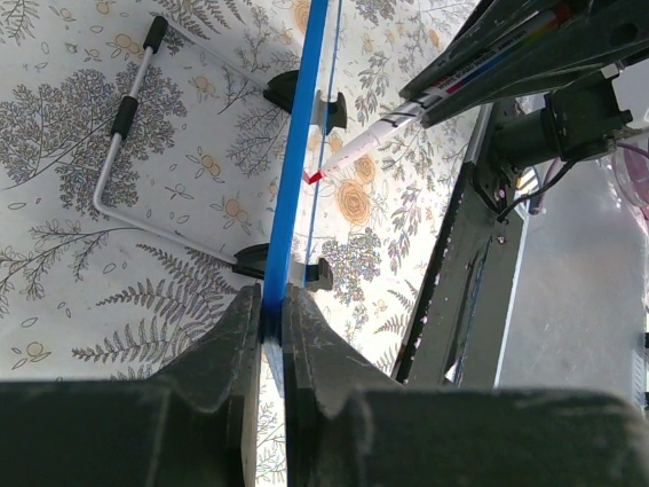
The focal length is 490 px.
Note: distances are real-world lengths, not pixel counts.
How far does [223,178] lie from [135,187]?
0.07 metres

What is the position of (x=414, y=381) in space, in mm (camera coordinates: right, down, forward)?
(78, 120, 439)

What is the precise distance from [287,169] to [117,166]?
0.652 feet

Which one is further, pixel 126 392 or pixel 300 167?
pixel 300 167

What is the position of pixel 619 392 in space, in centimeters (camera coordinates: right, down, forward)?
(42.4, 21.4, 74.3)

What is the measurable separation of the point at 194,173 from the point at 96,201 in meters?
0.07

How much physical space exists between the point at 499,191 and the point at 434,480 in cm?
61.6

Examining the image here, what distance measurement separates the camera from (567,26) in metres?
0.18

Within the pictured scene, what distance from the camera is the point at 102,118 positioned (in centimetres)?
29.3

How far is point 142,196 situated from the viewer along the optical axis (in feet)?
0.99

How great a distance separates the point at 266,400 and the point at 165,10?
0.28 m

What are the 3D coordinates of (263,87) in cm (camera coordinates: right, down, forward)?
(-5.0, -12.5, 39.2)

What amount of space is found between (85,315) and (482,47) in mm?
237

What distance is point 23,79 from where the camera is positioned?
265 millimetres

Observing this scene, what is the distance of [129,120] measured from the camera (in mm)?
299

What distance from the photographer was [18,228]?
0.25 metres

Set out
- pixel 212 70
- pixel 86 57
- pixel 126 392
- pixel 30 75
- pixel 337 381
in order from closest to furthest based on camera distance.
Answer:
pixel 126 392, pixel 337 381, pixel 30 75, pixel 86 57, pixel 212 70

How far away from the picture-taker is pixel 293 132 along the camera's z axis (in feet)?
0.46

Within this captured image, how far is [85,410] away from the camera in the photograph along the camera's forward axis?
31mm

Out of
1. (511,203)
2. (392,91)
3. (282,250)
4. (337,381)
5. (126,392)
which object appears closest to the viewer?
(126,392)

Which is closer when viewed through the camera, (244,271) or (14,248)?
(14,248)

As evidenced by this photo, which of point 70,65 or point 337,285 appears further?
point 337,285

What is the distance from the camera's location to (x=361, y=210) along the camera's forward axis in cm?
44.3
